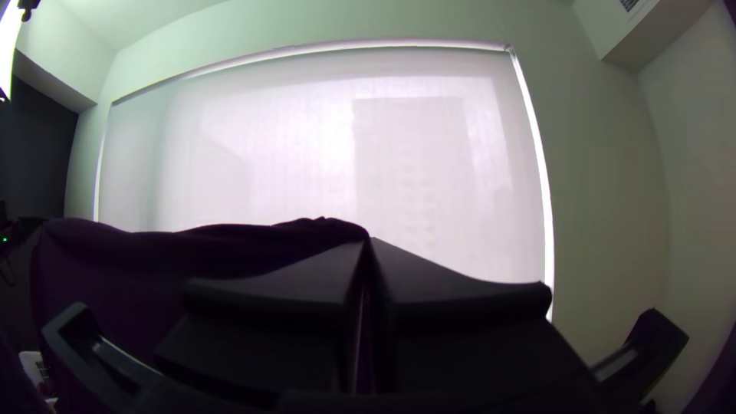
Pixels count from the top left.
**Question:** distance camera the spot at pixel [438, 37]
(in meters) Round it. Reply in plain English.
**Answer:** Maybe 0.80 m.

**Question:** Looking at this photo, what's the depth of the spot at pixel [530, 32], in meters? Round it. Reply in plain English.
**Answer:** The spot at pixel [530, 32] sits about 0.80 m away.

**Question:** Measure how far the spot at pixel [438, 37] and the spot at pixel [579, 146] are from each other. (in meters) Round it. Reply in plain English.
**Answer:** roughly 0.65 m

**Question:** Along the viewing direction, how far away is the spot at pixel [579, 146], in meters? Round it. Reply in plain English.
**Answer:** Around 0.72 m.

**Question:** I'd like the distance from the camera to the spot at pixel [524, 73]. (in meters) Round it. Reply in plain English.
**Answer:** Estimated at 0.77 m.

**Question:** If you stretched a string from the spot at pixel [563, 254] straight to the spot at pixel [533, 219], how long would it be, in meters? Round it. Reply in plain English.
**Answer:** Roughly 0.17 m in a straight line.

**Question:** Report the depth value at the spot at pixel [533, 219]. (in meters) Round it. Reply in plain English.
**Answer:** 0.71 m.

